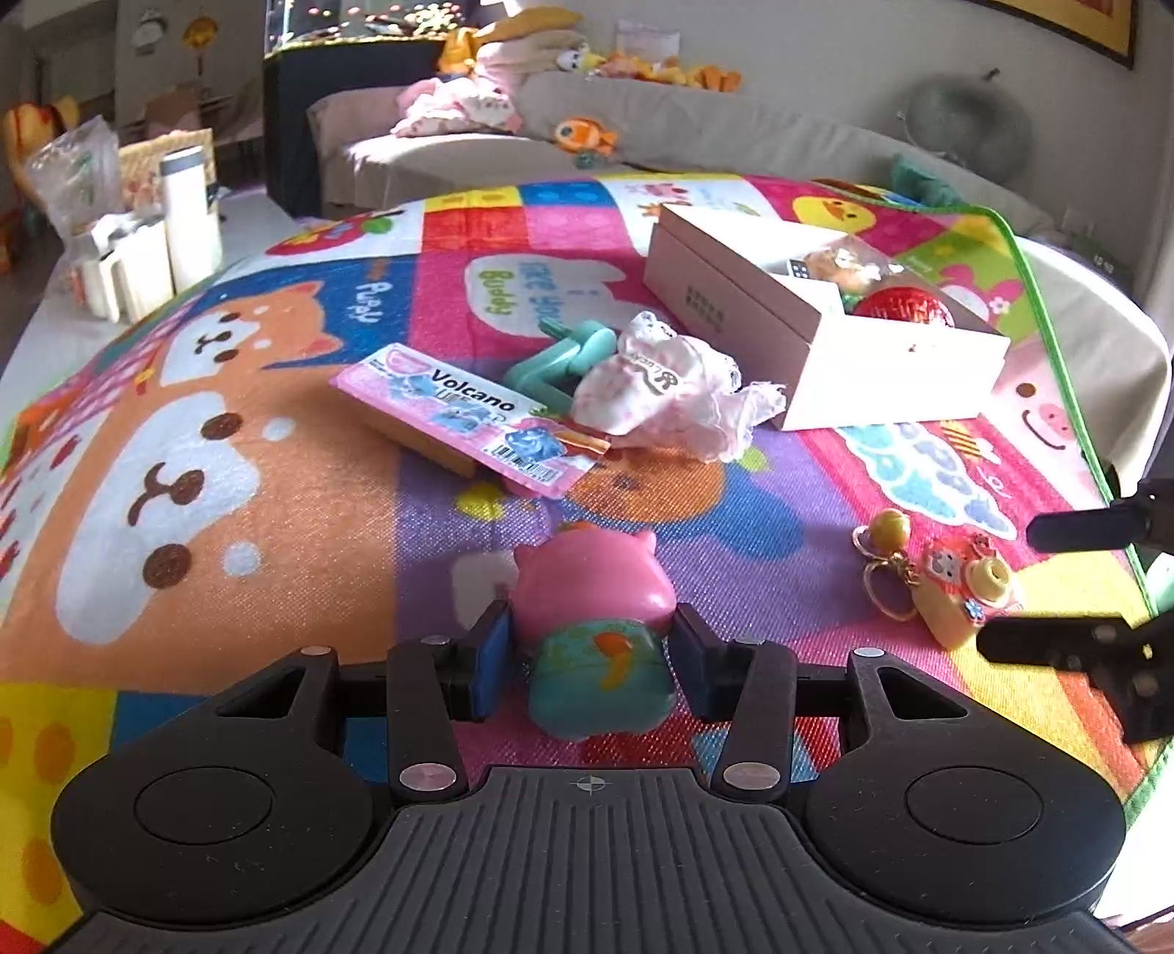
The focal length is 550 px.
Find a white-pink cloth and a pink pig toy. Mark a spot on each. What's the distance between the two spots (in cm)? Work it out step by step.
White-pink cloth: at (661, 390), depth ≈ 20.7 cm
Pink pig toy: at (587, 588), depth ≈ 13.2 cm
Gap in the image plane ≈ 6.7 cm
Depth gap = 20.7 - 13.2 = 7.5 cm
Total distance = sqrt(gap in the image plane^2 + depth gap^2) = sqrt(6.7^2 + 7.5^2) = 10.1 cm
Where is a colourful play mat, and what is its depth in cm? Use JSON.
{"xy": [258, 442], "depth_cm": 21.6}
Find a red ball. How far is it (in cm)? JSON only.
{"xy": [908, 309], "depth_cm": 28.3}
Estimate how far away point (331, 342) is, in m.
0.289
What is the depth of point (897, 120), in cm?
97.2
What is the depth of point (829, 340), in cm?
24.4
